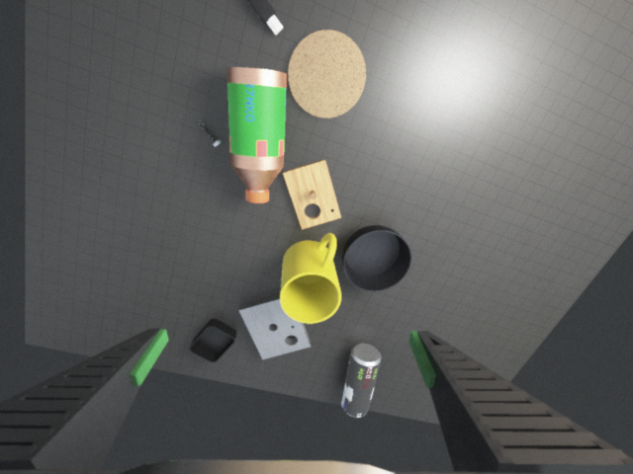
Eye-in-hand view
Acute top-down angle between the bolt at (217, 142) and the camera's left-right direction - 53°
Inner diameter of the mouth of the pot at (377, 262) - 3.9 inches
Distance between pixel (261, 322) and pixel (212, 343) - 4.2 inches
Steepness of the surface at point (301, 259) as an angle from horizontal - 90°
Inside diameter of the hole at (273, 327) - 0.6 inches
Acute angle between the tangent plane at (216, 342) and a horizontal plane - 0°
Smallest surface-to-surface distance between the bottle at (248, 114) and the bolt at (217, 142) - 0.8 inches
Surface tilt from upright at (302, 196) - 90°
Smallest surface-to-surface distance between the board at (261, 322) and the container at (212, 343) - 1.0 inches
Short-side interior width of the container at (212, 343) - 2.0 inches
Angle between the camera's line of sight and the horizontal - 66°
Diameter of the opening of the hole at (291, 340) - 0.9 inches
